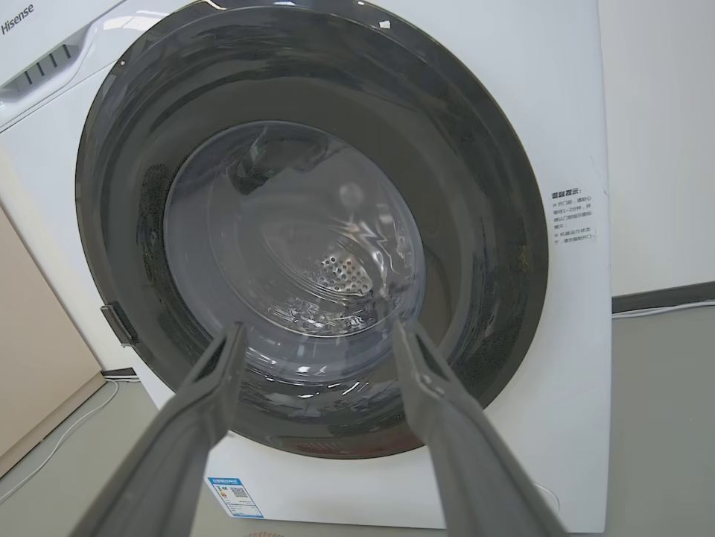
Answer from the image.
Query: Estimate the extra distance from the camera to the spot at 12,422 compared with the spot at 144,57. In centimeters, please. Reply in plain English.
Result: The spot at 12,422 is 56.2 centimetres farther back.
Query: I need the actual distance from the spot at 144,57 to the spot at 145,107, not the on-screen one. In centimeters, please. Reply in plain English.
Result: Somewhere around 4.2 centimetres.
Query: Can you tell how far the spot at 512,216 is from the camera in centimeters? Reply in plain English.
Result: Depth: 28.9 centimetres.
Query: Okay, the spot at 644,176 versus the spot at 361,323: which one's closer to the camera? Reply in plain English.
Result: the spot at 361,323
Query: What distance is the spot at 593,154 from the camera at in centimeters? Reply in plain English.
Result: Around 29.8 centimetres.
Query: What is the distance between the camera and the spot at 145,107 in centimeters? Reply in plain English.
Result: 30.8 centimetres from the camera.
